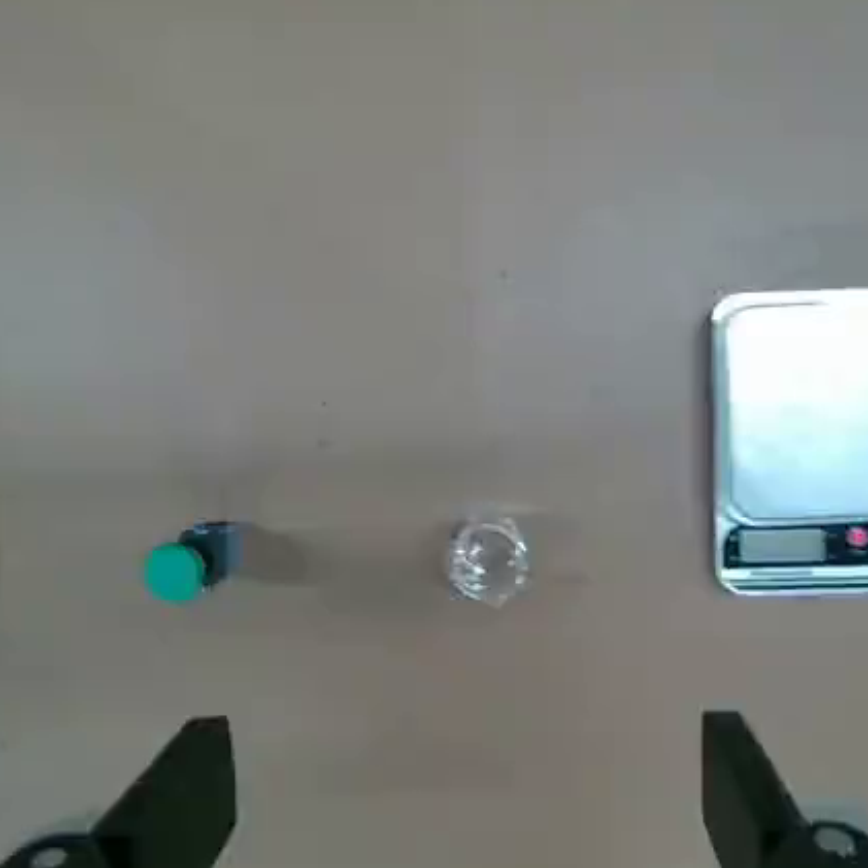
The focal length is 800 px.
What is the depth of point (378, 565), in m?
0.573
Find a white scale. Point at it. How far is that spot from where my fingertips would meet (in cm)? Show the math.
Where the fingertips would meet: at (474, 718), depth ~ 15.6 cm
White scale: at (829, 378), depth ~ 51.3 cm
Ahead = object depth - fingertip depth = 51.3 - 15.6 = 35.7 cm
Right of the fingertips ~ 20.9 cm
Down from the fingertips ~ -9.3 cm
Straight-line distance = sqrt(ahead**2 + right**2 + down**2) = sqrt(35.7**2 + 20.9**2 + (-9.3)**2) = 42.4 cm
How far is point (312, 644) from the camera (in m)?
0.581
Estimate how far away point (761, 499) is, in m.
0.528
